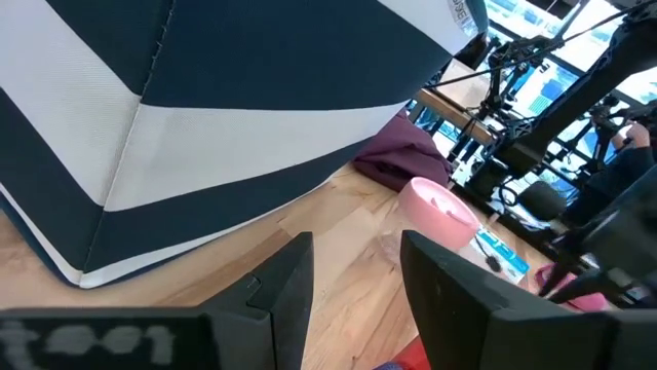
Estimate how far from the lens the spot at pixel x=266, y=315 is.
0.057 m
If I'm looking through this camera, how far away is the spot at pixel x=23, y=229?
0.203 m
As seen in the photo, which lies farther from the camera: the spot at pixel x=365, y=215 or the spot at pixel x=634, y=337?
the spot at pixel x=365, y=215
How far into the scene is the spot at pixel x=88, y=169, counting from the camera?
0.137 m
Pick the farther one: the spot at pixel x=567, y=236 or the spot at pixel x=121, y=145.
the spot at pixel x=567, y=236
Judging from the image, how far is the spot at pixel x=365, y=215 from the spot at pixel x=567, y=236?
0.230 m
